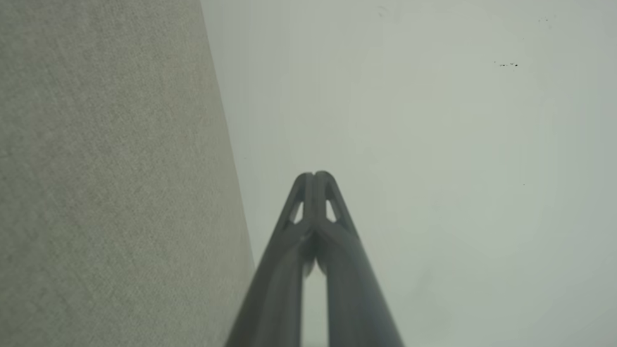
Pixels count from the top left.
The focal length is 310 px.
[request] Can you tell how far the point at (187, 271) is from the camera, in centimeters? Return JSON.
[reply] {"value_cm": 30.5}
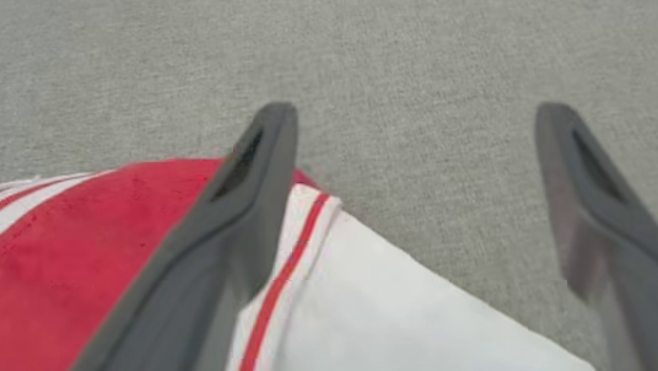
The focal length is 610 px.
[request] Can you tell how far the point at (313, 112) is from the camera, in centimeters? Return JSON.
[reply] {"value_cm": 27.4}
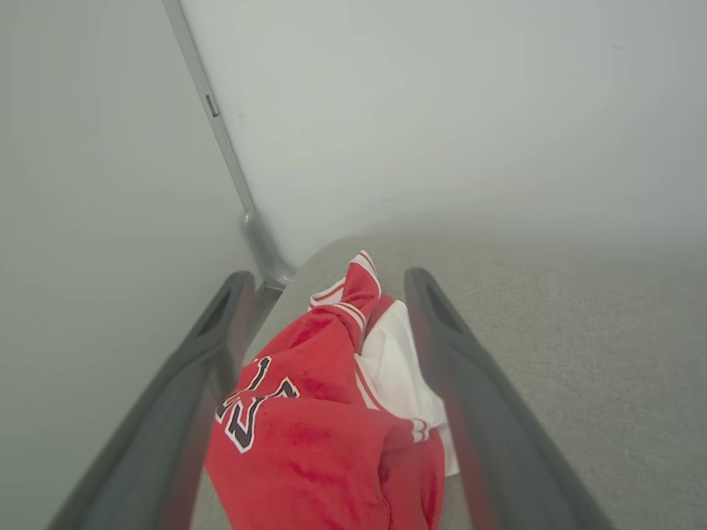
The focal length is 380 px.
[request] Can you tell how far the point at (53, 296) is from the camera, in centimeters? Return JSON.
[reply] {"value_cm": 44.2}
